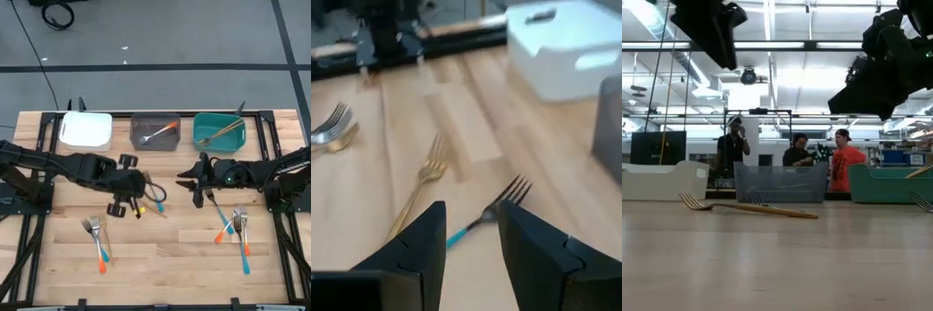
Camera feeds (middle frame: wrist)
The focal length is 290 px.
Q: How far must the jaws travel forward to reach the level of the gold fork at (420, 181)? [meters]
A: It's 0.196 m.
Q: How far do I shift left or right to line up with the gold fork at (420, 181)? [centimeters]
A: 4.2 cm left or so.
